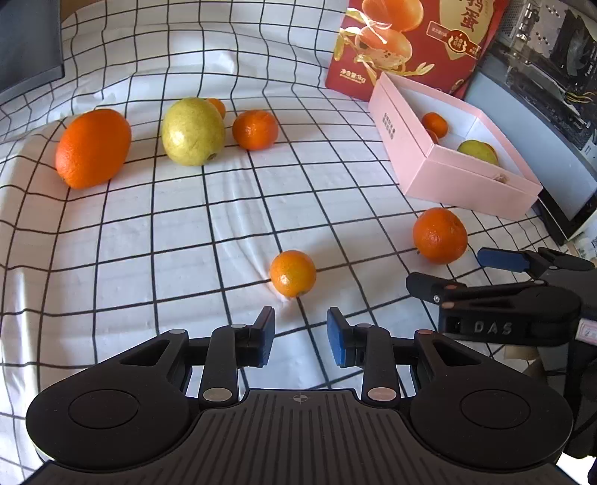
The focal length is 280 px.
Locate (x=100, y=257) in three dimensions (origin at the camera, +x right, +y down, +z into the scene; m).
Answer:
(-0.151, 0.009, 0.174)

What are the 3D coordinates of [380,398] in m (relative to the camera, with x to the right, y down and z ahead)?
(0.020, 0.038, 0.060)

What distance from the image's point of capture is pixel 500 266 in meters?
0.214

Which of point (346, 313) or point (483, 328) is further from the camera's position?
point (346, 313)

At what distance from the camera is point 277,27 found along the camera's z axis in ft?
1.111

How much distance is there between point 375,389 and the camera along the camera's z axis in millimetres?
63

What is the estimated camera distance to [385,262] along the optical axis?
0.219m

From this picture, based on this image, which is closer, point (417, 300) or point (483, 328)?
point (483, 328)

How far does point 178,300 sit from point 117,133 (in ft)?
0.522

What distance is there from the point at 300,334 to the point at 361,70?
389 mm

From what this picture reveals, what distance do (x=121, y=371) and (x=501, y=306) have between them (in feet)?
0.565

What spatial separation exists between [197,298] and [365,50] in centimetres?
39.9

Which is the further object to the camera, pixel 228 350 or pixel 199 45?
pixel 199 45

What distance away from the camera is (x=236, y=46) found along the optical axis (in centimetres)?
30.3

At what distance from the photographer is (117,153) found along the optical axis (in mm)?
200

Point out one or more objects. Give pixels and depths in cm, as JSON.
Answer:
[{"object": "checked cloth", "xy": [156, 239], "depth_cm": 19.4}, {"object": "small orange", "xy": [293, 273], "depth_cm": 17.2}, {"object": "yellow-green fruit", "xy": [193, 130], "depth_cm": 20.7}, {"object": "group", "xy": [256, 129], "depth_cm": 24.7}]

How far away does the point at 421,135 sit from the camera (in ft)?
0.774

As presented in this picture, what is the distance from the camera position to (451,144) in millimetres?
375
